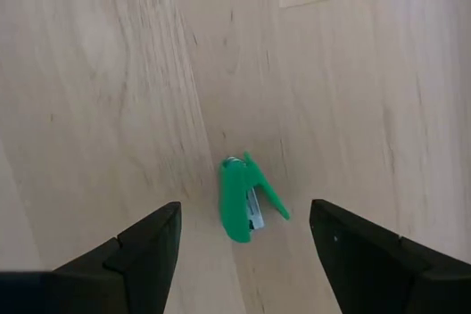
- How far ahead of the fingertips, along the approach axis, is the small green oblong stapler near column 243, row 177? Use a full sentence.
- The small green oblong stapler near column 243, row 177 lies ahead of the gripper tips, along the gripper axis, by 26 millimeters.
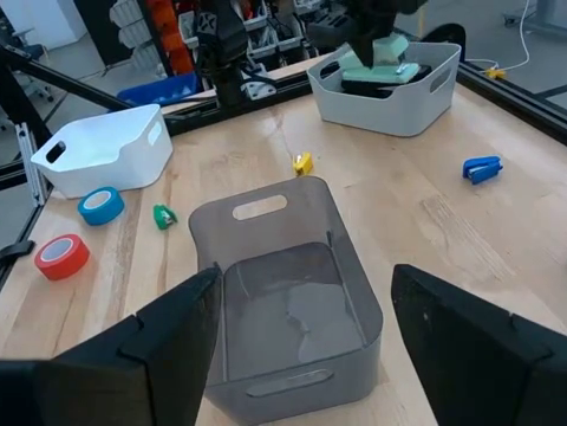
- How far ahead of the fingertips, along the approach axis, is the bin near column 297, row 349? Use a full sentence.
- The bin near column 297, row 349 lies ahead of the gripper tips, along the gripper axis, by 171 millimeters.
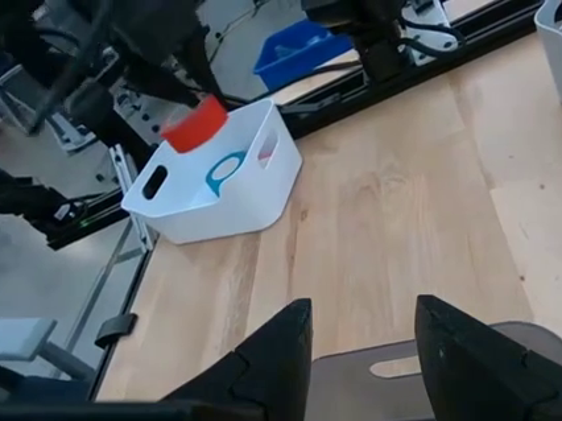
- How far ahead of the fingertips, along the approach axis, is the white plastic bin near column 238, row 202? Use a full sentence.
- The white plastic bin near column 238, row 202 lies ahead of the gripper tips, along the gripper axis, by 335 millimeters.
